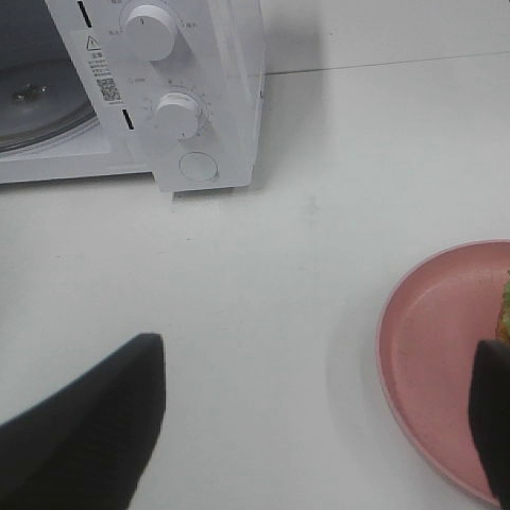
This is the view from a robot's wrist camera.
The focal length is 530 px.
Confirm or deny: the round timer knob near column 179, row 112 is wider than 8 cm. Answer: nope
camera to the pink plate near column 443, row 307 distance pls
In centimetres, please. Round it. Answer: 41 cm
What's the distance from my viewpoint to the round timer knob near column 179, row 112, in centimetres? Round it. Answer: 44 cm
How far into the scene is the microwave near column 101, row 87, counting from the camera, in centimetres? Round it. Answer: 44 cm
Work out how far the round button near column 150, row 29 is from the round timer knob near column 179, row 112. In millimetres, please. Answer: 70 mm
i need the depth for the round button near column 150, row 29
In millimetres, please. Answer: 387 mm
